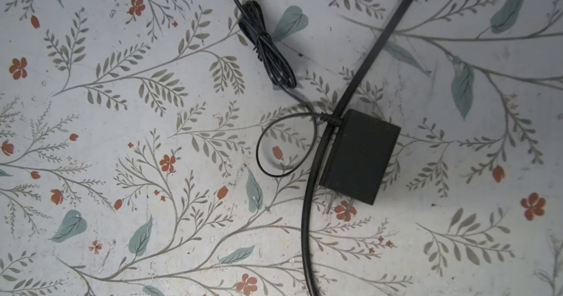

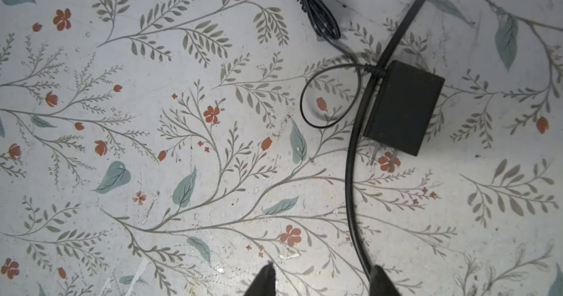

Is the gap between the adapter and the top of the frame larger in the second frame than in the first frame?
no

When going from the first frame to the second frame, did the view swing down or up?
down

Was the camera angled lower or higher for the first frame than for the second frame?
higher

